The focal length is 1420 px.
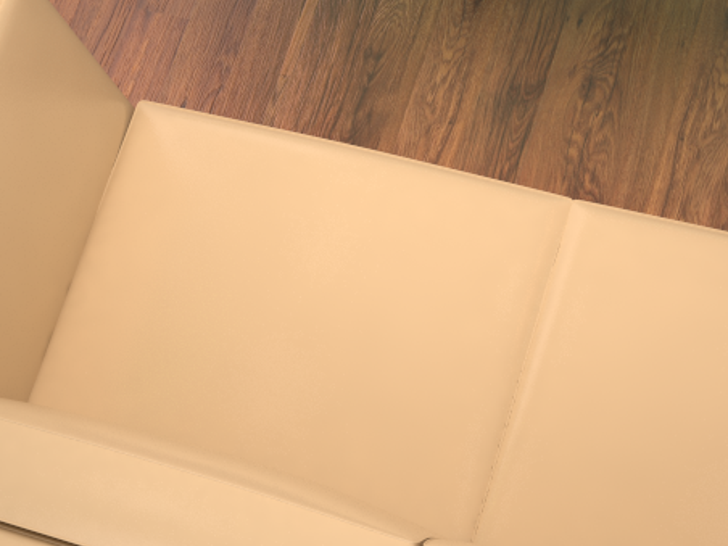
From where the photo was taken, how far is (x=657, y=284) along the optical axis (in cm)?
217

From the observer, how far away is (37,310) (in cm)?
228

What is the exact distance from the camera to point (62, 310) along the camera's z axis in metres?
2.34

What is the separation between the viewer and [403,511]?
2.12m

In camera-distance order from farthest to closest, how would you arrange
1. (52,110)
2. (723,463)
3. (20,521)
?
(52,110) > (723,463) > (20,521)

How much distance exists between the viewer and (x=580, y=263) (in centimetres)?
221

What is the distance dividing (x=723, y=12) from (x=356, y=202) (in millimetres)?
960

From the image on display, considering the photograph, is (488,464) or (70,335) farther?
(70,335)

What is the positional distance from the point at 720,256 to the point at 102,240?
994 mm

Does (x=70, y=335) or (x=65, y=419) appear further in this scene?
(x=70, y=335)

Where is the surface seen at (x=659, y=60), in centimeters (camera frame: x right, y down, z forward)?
(57, -41, 278)

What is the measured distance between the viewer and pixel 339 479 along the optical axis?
84.7 inches

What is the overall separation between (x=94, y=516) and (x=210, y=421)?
1.57ft

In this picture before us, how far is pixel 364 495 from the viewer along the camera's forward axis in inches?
84.2

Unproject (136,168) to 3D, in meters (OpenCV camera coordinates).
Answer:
(-0.38, -0.17, 2.39)

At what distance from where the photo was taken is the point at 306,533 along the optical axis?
1.69 metres

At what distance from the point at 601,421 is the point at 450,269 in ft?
1.11

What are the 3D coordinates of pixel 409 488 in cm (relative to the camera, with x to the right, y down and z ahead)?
(7, 33, 213)

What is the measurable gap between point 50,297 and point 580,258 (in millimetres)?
850

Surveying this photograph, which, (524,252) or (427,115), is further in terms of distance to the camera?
(427,115)

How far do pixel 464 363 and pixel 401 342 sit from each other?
4.1 inches

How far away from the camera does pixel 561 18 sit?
285cm

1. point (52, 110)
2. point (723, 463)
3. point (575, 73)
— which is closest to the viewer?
point (723, 463)
